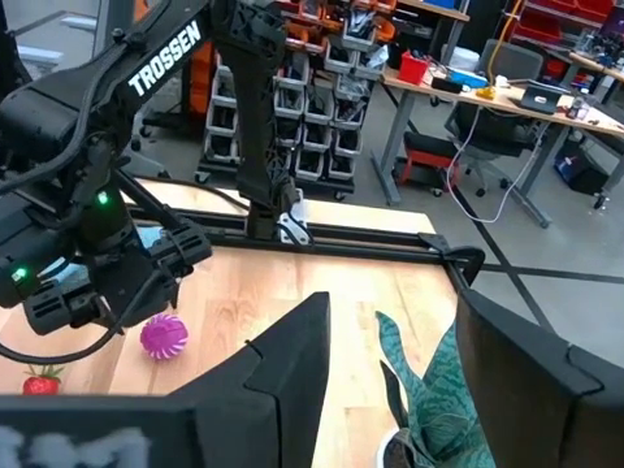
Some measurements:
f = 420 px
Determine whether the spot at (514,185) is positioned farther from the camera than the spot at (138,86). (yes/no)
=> Yes.
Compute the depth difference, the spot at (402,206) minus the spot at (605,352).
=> 0.79 m.
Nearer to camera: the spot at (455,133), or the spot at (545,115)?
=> The spot at (545,115).
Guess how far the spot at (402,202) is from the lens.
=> 2.81 m.
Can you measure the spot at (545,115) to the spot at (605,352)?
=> 1.41 m.
